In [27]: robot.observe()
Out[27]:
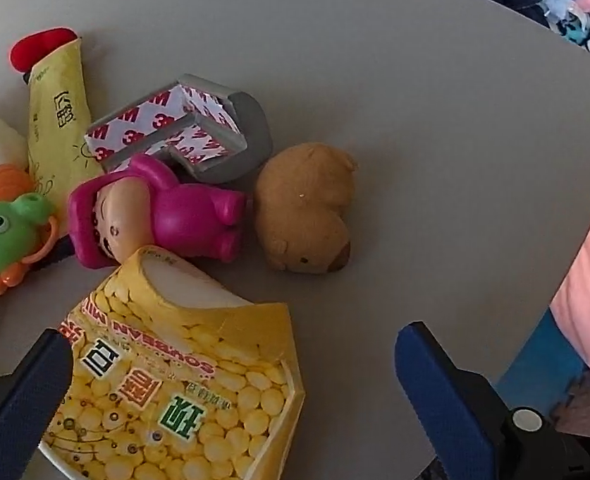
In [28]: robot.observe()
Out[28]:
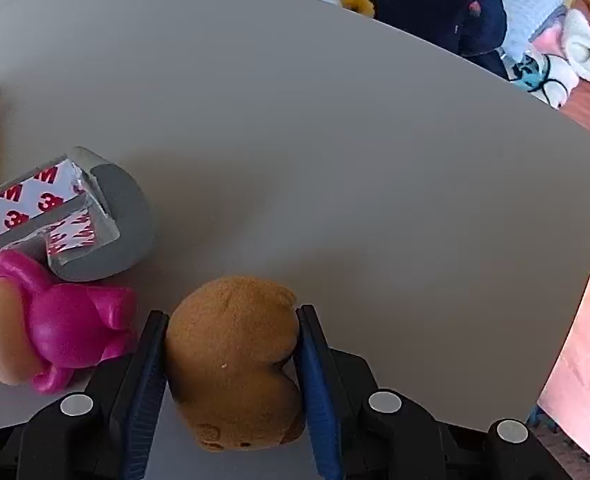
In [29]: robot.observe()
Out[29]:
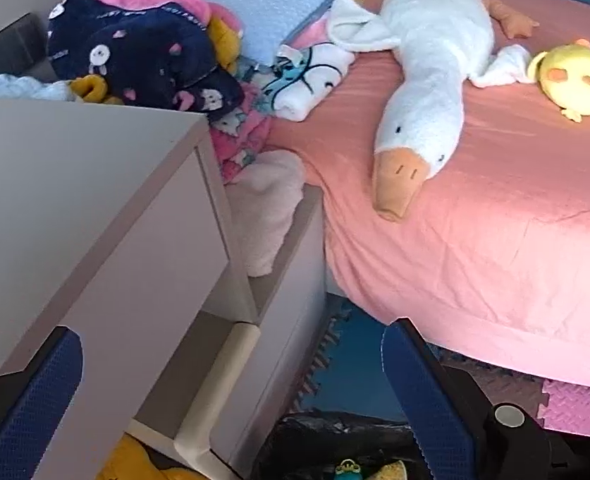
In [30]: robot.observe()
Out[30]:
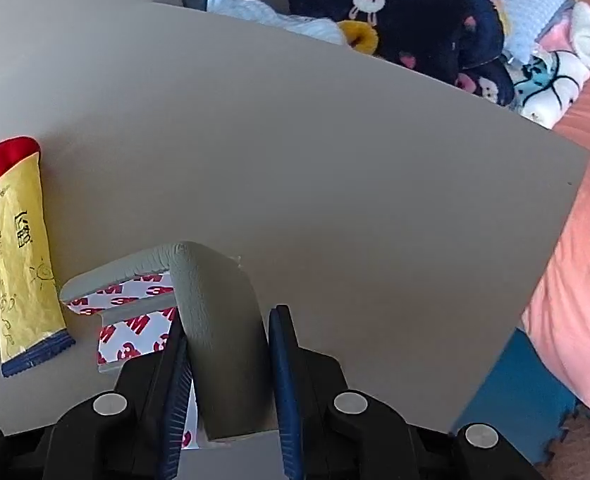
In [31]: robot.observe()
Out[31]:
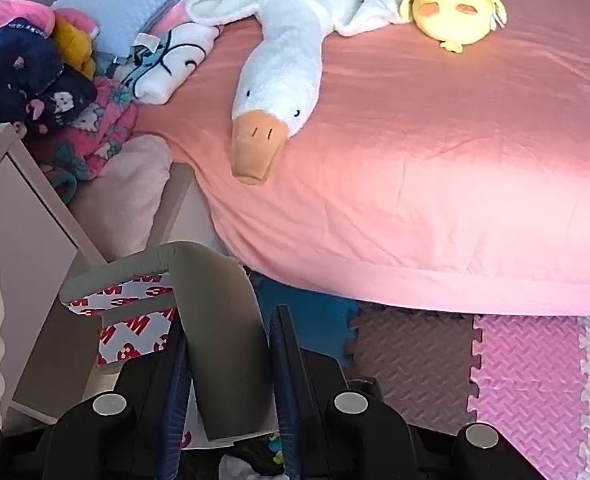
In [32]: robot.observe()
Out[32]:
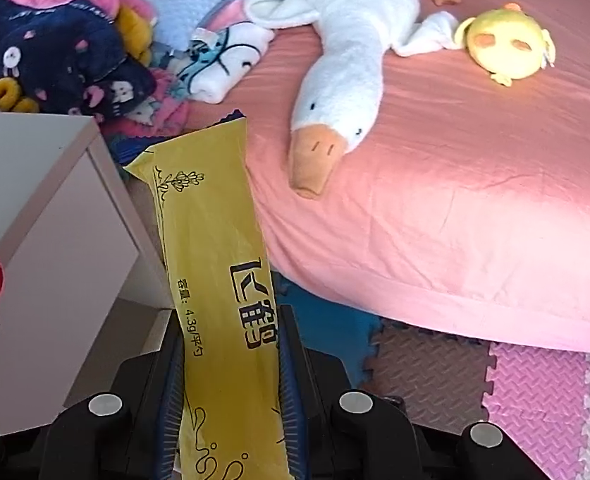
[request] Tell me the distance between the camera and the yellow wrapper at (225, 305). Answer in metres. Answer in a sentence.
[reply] The yellow wrapper at (225, 305) is at a depth of 0.111 meters.
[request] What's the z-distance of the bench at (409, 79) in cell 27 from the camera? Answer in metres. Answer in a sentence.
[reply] The bench at (409, 79) in cell 27 appears at a camera distance of 0.206 meters.
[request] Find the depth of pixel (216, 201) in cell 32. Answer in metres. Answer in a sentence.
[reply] Looking through the camera, pixel (216, 201) in cell 32 is about 0.120 meters away.
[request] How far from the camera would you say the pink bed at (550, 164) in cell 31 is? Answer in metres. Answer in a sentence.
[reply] The camera depth at the pink bed at (550, 164) in cell 31 is 0.609 meters.
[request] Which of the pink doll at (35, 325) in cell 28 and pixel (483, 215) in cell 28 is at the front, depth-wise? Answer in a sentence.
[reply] Weighing the pink doll at (35, 325) in cell 28 against pixel (483, 215) in cell 28 for camera distance, the nearer is the pink doll at (35, 325) in cell 28.
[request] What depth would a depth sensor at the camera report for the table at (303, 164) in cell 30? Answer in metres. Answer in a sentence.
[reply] The camera depth at the table at (303, 164) in cell 30 is 0.241 meters.
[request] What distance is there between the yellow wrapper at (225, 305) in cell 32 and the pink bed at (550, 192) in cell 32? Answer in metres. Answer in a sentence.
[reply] The yellow wrapper at (225, 305) in cell 32 and the pink bed at (550, 192) in cell 32 are 0.690 meters apart.
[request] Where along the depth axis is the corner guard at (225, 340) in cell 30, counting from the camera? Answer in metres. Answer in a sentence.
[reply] The corner guard at (225, 340) in cell 30 appears at a camera distance of 0.104 meters.
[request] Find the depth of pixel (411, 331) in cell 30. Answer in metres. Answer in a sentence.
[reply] The camera is separated from pixel (411, 331) in cell 30 by 0.176 meters.
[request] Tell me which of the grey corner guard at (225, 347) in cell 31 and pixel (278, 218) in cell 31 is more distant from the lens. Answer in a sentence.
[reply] Of the grey corner guard at (225, 347) in cell 31 and pixel (278, 218) in cell 31, the more remote from the camera is pixel (278, 218) in cell 31.
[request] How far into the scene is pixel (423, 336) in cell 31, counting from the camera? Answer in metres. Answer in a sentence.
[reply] Measured from the camera, pixel (423, 336) in cell 31 is 0.918 meters away.
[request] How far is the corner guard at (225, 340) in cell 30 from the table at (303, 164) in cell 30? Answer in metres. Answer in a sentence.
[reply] Going straight from the corner guard at (225, 340) in cell 30 to the table at (303, 164) in cell 30 covers 0.154 meters.
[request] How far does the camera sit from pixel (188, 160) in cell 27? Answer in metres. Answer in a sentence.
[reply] The camera's distance to pixel (188, 160) in cell 27 comes out to 0.151 meters.
